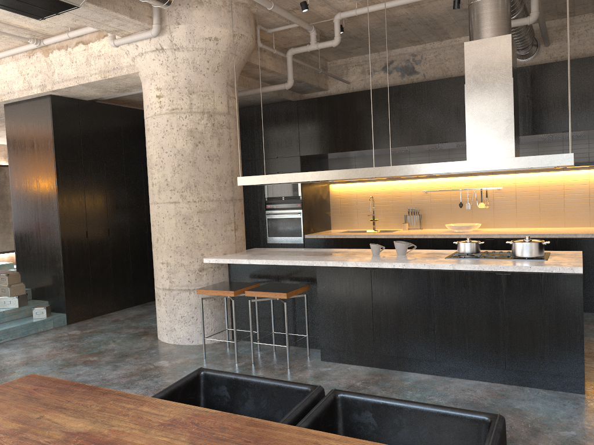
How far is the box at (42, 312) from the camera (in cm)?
665.8
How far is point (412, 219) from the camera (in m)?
7.985
